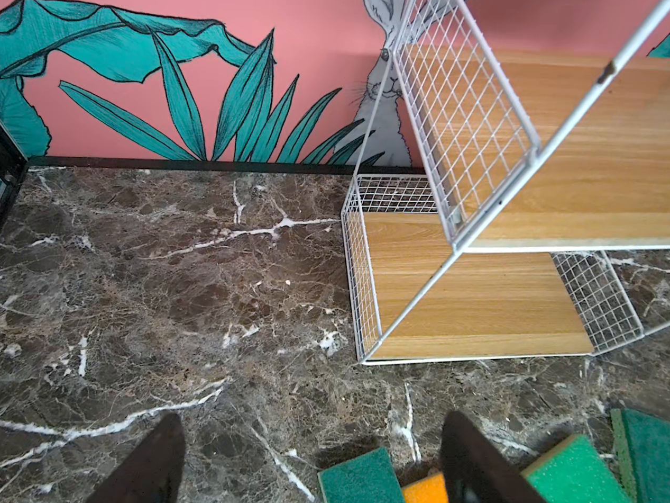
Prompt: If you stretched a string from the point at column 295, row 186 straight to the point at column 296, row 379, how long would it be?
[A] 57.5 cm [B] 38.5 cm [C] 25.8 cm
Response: C

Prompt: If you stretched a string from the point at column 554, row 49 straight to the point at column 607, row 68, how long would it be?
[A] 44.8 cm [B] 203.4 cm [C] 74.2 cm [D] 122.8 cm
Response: A

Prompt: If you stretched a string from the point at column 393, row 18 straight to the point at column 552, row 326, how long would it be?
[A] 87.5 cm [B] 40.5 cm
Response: B

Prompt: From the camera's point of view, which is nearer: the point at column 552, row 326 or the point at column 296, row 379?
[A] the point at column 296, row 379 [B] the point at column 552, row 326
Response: A

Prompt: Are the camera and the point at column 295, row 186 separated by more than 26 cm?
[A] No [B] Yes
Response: B

